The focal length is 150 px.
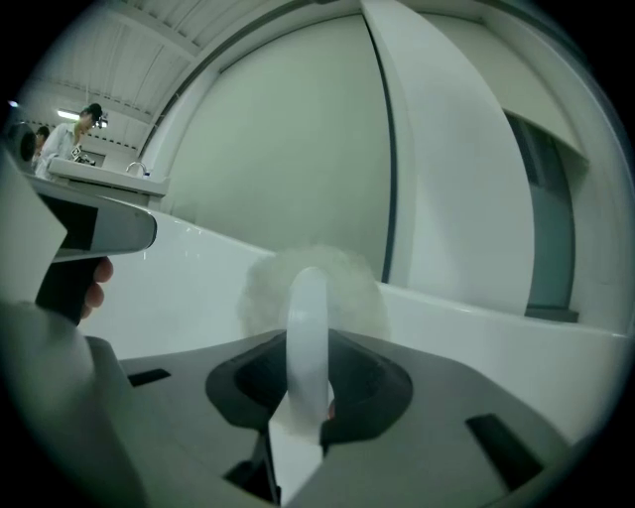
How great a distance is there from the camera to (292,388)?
0.085 m

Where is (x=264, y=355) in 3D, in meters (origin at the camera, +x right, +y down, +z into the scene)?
(-0.027, 0.052, 0.069)

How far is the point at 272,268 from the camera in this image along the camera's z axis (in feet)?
0.433

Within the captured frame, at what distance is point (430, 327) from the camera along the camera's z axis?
13.5 cm

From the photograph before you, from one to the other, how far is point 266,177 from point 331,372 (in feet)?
1.753

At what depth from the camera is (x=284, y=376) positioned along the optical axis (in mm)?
87

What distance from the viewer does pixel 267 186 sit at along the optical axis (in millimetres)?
452

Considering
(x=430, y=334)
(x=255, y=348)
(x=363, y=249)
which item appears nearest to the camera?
(x=255, y=348)

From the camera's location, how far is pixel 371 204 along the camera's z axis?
0.360 meters

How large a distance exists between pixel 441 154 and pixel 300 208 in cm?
35.1

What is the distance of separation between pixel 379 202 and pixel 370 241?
10.3 centimetres

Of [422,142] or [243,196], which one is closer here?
[422,142]

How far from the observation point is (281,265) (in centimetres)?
13.2

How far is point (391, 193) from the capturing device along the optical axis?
34.3 cm

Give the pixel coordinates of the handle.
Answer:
(308, 308)

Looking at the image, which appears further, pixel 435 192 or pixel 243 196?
pixel 243 196

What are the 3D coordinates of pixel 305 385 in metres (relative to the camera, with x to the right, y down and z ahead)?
(-0.008, 0.089, 0.085)

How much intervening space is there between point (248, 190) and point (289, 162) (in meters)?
0.172
